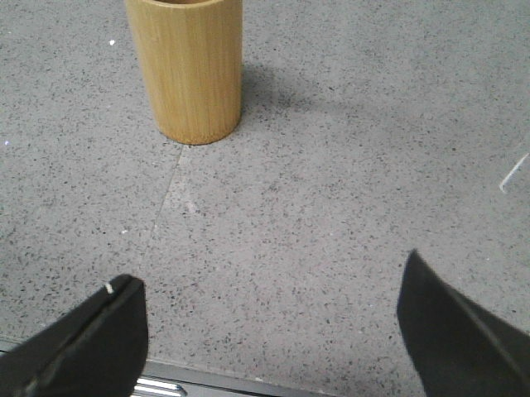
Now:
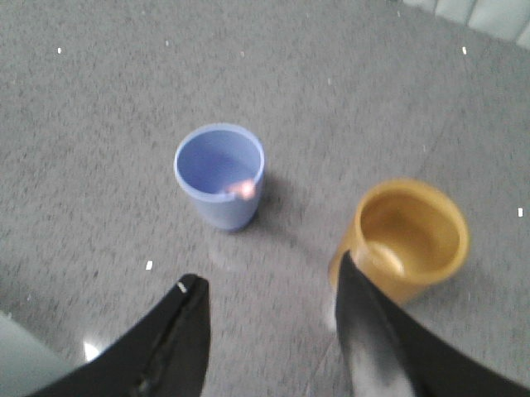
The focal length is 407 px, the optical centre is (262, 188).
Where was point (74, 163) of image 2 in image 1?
out of view
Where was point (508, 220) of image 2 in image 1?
[319, 35]
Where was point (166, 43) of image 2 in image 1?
out of view
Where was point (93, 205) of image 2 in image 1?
out of view
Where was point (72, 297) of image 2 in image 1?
out of view
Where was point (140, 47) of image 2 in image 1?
out of view
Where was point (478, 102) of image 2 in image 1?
out of view
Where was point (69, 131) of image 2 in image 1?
out of view
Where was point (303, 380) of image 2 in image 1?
[148, 216]
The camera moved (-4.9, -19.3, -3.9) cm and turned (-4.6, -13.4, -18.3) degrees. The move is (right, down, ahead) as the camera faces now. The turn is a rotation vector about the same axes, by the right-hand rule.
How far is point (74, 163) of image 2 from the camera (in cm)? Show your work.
Same point in image 1: out of view, so can't triangulate
Depth: about 47.6 cm
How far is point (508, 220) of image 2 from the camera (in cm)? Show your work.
Same point in image 1: (319, 35)
Lens distortion: small
Corrected for the turn = (319, 35) rotated by (4.6, 13.4, 18.3) degrees = (481, 28)
Parallax in y = 28 - 220 = -192 px
Pixels from centre = 28 - 188 = -160 px
Depth = (focal length * move down - pixels from centre * move ahead) / parallax = (407 * (-19.3) - (-160) * (-3.9)) / (-192) = (-7855.1 - 624) / (-192) = -8479.1 / (-192) = 44.2 cm
